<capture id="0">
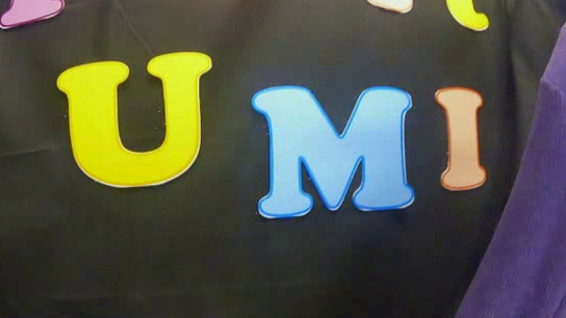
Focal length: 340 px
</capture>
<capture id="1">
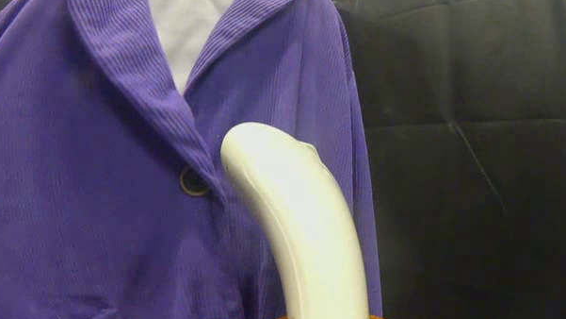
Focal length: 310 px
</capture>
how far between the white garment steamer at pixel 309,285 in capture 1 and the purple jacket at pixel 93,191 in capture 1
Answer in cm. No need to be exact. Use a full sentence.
Between the white garment steamer at pixel 309,285 in capture 1 and the purple jacket at pixel 93,191 in capture 1, the distance is 14 cm.
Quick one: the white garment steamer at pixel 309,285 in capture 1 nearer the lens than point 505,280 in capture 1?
Yep
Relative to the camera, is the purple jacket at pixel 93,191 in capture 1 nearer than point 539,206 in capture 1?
Yep
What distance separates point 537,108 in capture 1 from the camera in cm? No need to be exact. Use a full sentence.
From where the picture was taken, point 537,108 in capture 1 is about 44 cm away.
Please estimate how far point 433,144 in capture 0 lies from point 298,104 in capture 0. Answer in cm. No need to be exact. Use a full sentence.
Point 433,144 in capture 0 and point 298,104 in capture 0 sit about 36 cm from each other.
